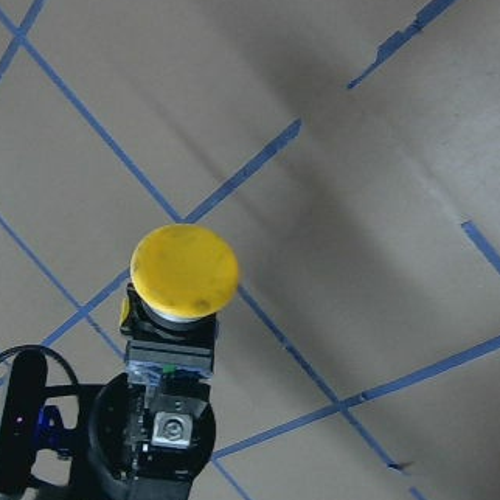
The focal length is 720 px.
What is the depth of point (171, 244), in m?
0.47
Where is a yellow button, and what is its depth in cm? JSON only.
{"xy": [184, 267], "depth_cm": 46.5}
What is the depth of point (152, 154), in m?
0.67
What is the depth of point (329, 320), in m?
0.67
